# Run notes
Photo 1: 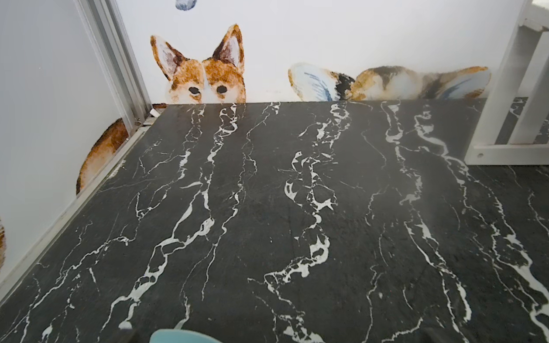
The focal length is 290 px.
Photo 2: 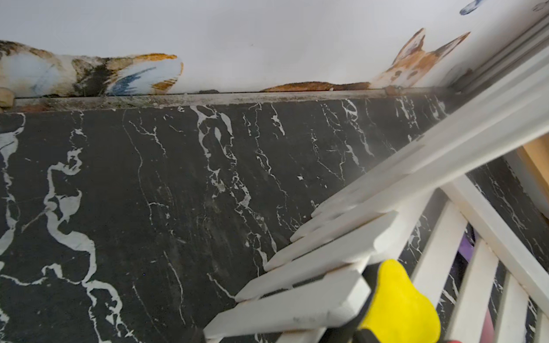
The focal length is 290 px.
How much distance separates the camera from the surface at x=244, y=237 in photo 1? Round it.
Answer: 0.26 metres
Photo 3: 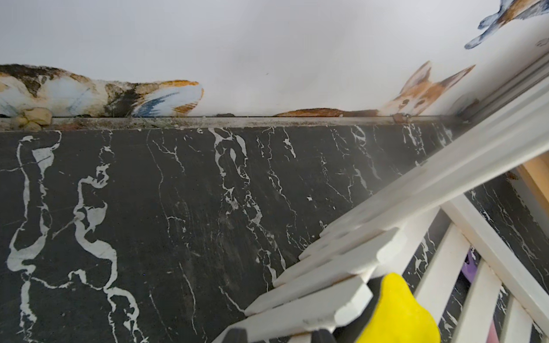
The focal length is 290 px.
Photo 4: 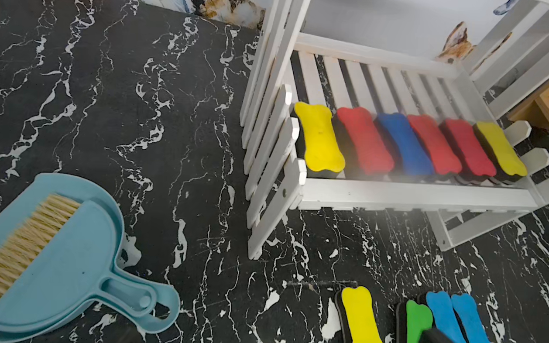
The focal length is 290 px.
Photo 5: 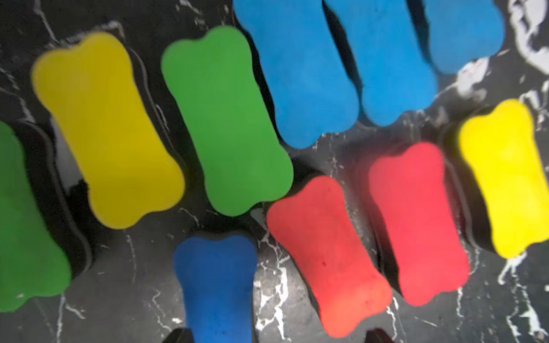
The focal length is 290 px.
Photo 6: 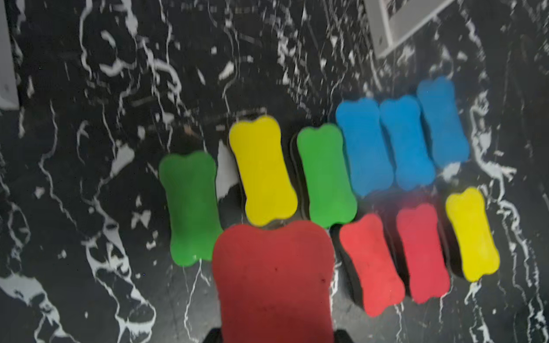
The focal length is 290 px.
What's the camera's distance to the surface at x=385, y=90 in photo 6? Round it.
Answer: 0.26 metres
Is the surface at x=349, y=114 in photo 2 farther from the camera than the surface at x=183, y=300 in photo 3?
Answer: yes
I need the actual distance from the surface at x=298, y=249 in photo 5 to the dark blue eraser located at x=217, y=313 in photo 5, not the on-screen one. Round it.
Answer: 0.04 metres
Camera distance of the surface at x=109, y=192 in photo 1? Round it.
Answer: 0.33 metres
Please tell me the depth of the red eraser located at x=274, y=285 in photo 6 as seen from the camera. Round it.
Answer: 0.09 metres
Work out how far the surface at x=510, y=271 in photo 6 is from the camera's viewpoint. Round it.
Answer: 0.27 metres
